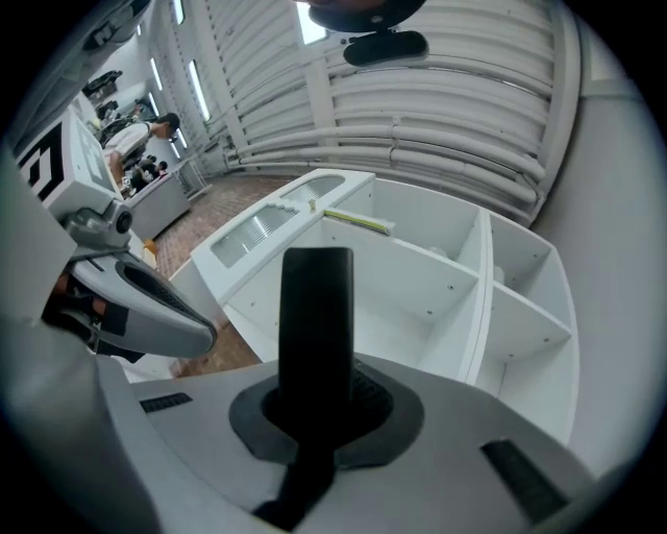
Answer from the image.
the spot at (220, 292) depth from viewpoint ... 27 cm
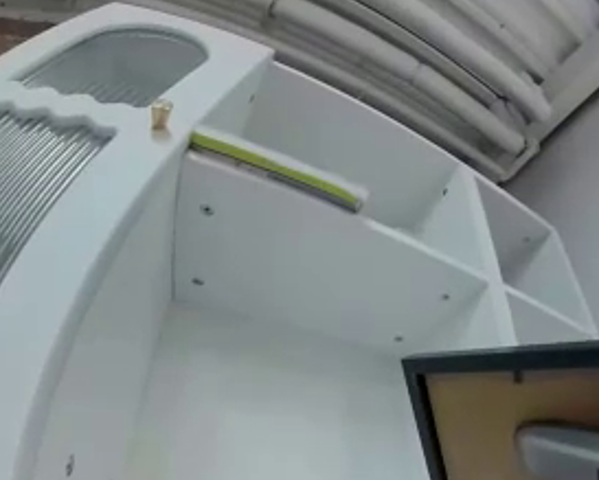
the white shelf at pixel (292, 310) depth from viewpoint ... 49 cm
